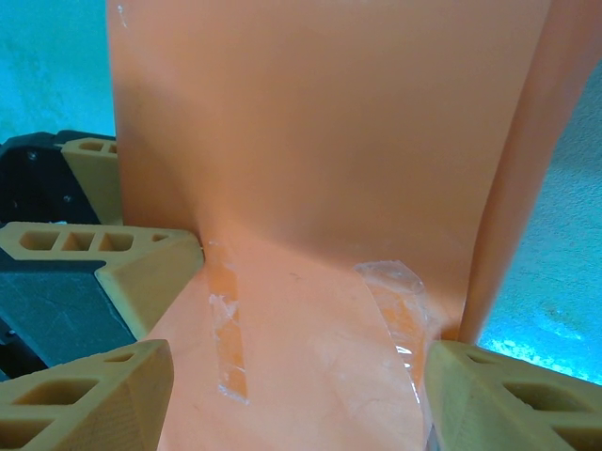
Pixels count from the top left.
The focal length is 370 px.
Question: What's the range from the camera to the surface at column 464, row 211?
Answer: 95 millimetres.

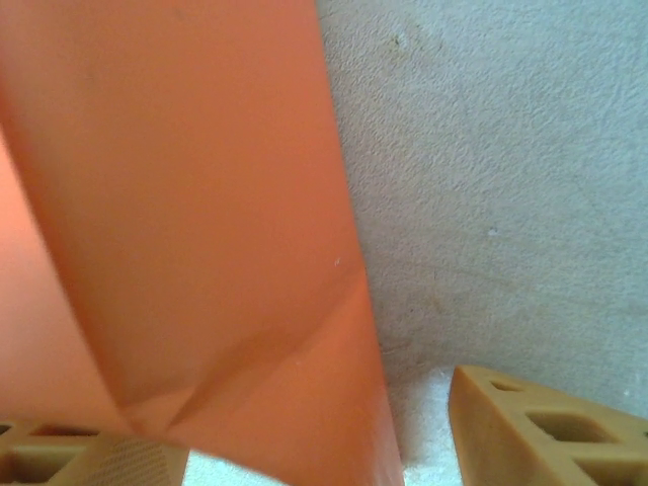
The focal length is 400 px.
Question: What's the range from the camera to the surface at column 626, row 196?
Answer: 73 millimetres.

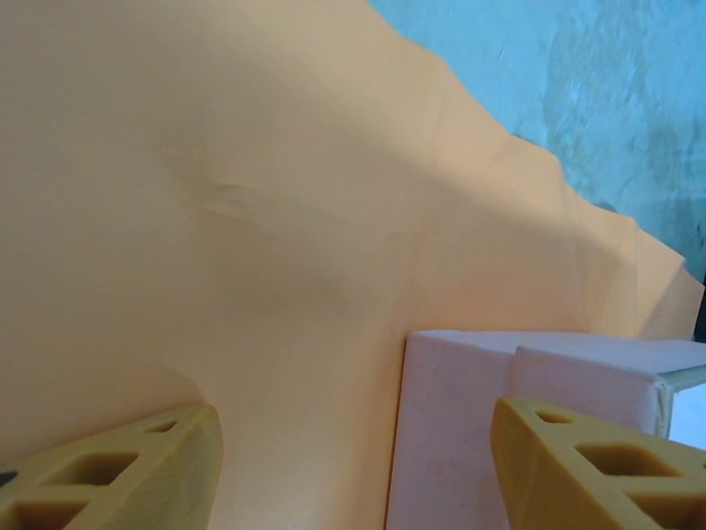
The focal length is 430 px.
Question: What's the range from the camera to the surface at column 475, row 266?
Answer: 159 millimetres.

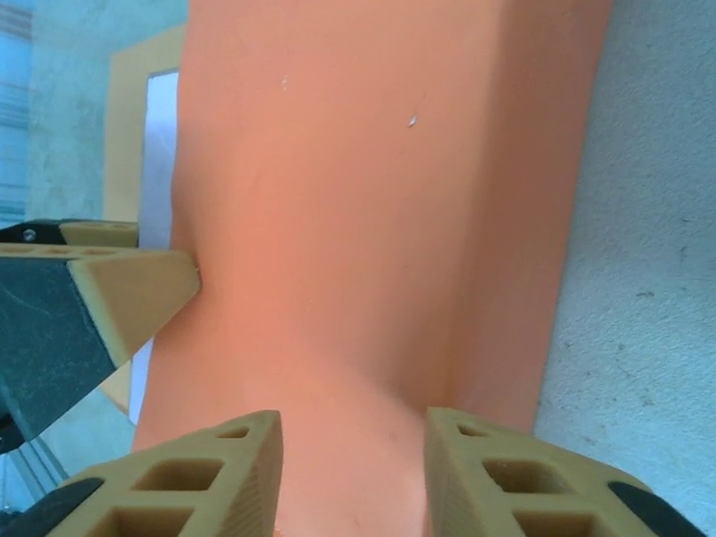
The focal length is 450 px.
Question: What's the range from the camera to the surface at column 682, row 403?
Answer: 127 millimetres.

